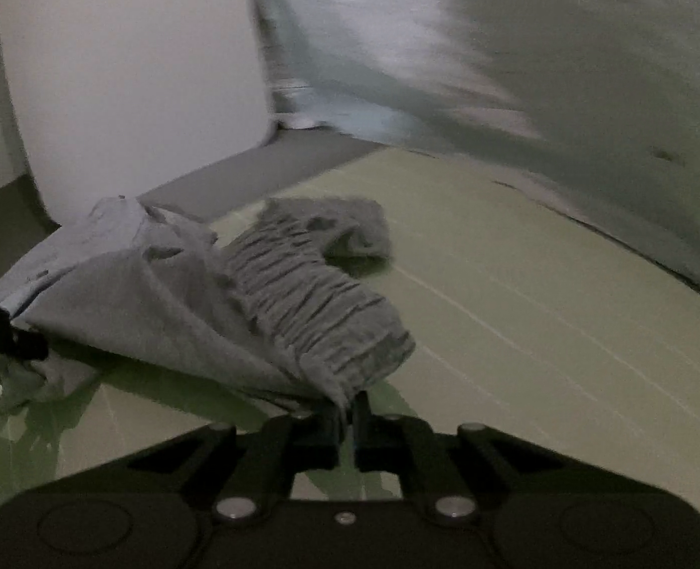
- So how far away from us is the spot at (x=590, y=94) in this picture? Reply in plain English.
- Roughly 292 mm.
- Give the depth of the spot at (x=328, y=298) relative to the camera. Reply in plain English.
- 143 mm, roughly.
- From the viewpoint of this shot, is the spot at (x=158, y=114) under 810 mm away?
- Yes
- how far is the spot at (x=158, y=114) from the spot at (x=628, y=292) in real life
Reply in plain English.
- Straight line: 566 mm.
